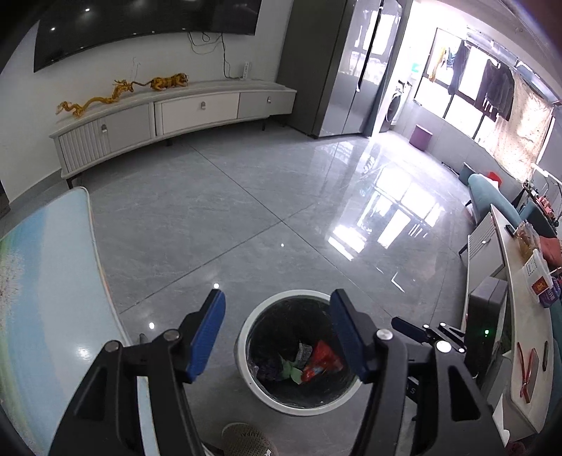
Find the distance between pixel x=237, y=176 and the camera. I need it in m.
Around 1.125 m.
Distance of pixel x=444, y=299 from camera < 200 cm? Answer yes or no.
yes
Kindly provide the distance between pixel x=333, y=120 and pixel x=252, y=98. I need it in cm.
Straight line: 75.9 cm.
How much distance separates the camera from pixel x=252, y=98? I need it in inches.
The depth is 52.8 in.
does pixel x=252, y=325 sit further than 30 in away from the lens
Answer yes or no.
no
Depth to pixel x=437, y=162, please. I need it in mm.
I'd say 2666 mm.
